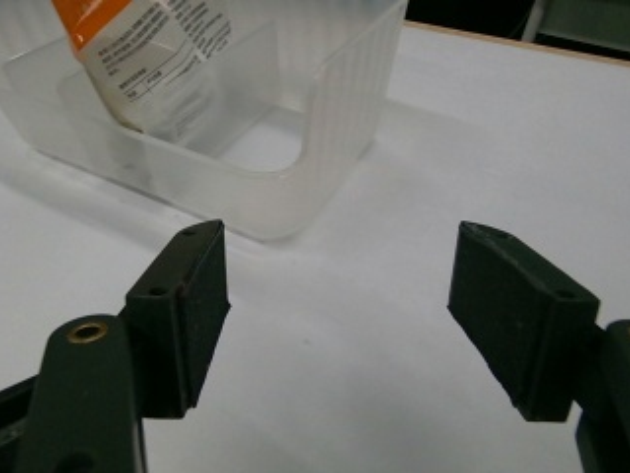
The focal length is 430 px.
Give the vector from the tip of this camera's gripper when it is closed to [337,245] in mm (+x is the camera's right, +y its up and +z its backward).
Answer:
(6, 2, -110)

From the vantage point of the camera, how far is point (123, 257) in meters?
0.218

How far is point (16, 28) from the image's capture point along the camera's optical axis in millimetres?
260

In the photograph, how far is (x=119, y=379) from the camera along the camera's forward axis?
0.189ft

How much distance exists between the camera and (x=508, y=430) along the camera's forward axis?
0.160 m

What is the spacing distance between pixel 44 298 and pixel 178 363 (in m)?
0.166

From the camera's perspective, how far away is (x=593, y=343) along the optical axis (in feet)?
0.236

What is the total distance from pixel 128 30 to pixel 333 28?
125 millimetres

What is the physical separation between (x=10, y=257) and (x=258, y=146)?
155 millimetres

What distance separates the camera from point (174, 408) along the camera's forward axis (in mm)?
75

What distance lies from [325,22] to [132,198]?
0.521 feet

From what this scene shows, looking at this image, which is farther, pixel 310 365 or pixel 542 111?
pixel 542 111

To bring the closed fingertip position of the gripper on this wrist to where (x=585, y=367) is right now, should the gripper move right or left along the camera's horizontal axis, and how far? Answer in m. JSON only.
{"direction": "right", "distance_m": 0.040}

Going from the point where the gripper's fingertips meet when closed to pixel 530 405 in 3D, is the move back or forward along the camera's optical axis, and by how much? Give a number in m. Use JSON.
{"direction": "back", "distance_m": 0.036}

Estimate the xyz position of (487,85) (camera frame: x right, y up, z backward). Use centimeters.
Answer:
(13.5, 11.8, -33.8)

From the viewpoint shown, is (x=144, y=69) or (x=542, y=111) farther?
(x=542, y=111)

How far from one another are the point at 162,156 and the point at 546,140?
0.242 meters

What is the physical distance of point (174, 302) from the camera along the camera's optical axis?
0.070 m

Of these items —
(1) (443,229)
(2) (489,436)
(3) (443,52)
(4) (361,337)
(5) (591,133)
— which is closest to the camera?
(2) (489,436)

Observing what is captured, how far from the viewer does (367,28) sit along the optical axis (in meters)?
0.186

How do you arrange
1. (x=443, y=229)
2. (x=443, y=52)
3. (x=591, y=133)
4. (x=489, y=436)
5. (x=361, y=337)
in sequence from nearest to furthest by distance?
(x=489, y=436)
(x=361, y=337)
(x=443, y=229)
(x=591, y=133)
(x=443, y=52)

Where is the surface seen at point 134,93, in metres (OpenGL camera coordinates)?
(-0.087, 0.069, -0.203)

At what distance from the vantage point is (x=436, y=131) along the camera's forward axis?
0.969 feet

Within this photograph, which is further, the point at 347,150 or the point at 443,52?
the point at 443,52

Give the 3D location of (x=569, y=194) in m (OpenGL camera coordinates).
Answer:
(0.147, 0.024, -0.251)

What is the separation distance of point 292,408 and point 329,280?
64 millimetres

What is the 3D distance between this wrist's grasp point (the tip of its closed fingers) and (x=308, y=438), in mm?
82
